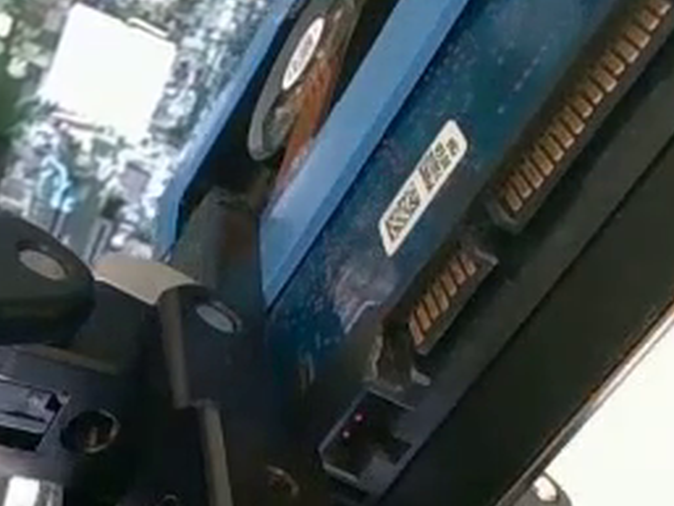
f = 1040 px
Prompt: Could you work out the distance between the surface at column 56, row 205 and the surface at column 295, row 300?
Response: 36.2 centimeters

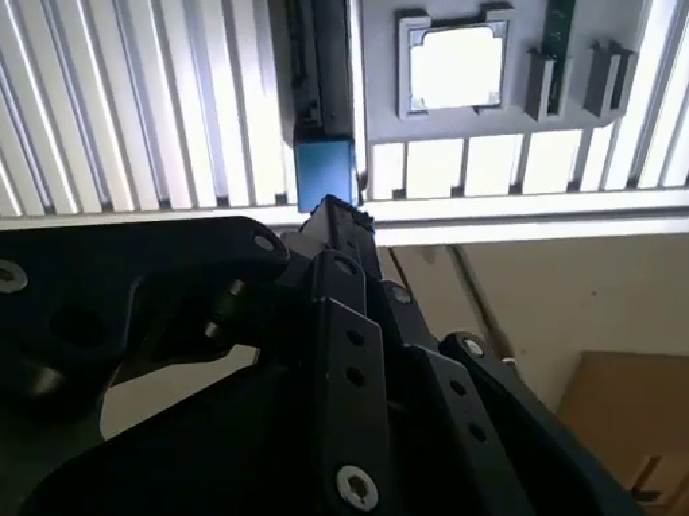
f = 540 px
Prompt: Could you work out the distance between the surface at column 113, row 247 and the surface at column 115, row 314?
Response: 1.7 centimeters

